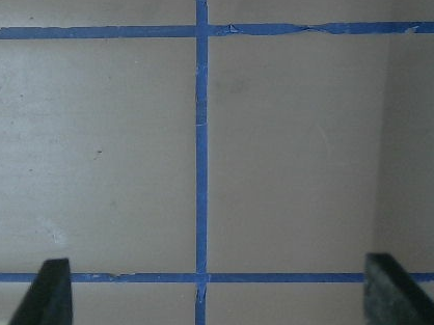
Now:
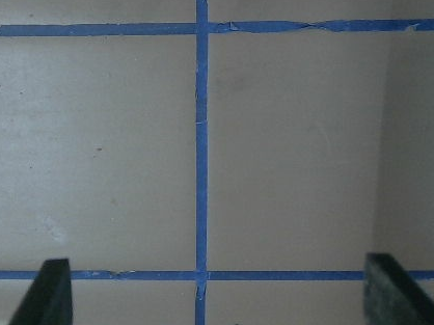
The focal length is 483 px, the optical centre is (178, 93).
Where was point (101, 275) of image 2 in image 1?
[101, 277]
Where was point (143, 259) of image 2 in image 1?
[144, 261]
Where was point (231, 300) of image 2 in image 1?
[231, 302]
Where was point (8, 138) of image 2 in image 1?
[9, 141]
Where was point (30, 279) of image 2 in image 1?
[30, 281]
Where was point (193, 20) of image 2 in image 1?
[193, 22]
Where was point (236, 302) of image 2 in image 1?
[236, 304]
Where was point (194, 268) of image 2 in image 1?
[194, 270]
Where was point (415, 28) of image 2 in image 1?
[415, 30]
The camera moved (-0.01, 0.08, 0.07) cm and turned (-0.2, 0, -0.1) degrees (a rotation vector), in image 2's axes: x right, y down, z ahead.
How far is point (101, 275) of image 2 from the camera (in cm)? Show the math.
In image 1: (101, 277)
Lens distortion: small
Corrected for the turn = (101, 277) rotated by (0.2, 0, 0.1) degrees = (101, 275)
Shift in x = 101 - 101 = 0 px, too small to triangulate
Estimated depth ≈ 47.3 cm
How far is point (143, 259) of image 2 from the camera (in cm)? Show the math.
In image 1: (144, 261)
Lens distortion: small
Corrected for the turn = (144, 261) rotated by (0.2, 0, 0.1) degrees = (144, 259)
Shift in x = 144 - 143 = 1 px, too small to triangulate
Estimated depth ≈ 46.8 cm
